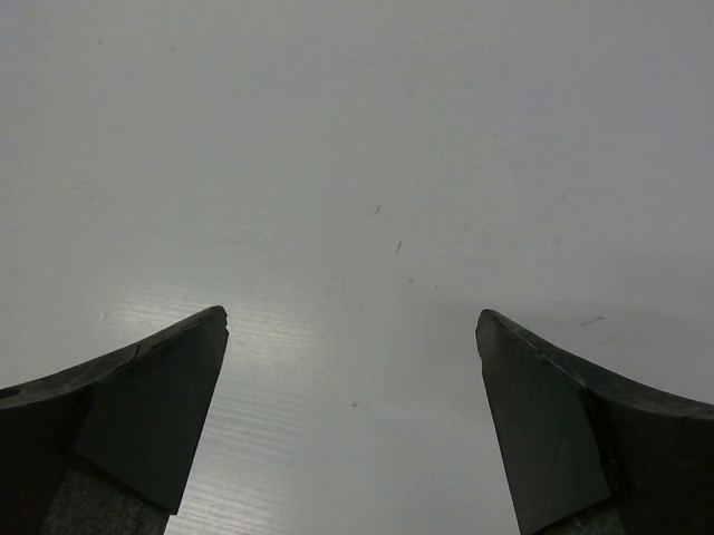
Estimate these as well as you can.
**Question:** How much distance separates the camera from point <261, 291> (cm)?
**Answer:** 34.0 centimeters from the camera.

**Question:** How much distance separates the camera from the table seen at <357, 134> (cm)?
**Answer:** 37.9 centimeters from the camera.

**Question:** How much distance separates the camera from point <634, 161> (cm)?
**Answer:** 34.6 centimeters from the camera.

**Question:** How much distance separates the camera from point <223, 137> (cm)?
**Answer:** 39.1 centimeters from the camera.

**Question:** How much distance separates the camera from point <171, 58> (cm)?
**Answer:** 42.8 centimeters from the camera.

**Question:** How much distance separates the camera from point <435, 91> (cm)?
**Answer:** 38.6 centimeters from the camera.

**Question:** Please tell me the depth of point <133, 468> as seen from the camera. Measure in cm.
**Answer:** About 9.2 centimeters from the camera.

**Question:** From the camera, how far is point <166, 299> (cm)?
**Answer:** Roughly 34.5 centimeters from the viewpoint.

